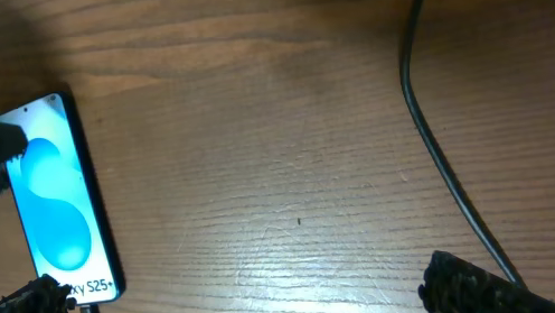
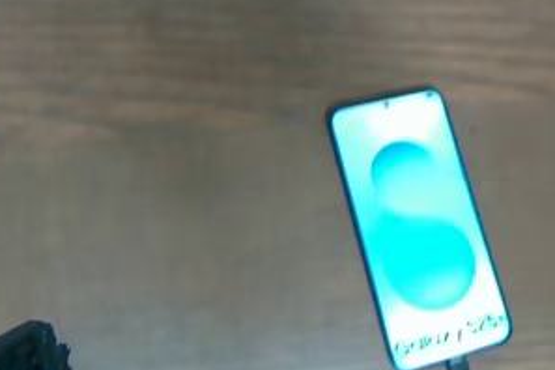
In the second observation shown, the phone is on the right.
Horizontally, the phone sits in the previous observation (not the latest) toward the left.
